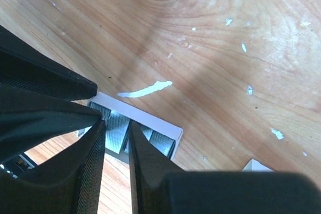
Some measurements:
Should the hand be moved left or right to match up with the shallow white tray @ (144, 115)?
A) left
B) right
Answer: B)
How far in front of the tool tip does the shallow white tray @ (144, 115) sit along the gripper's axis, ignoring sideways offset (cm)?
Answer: 0.6 cm
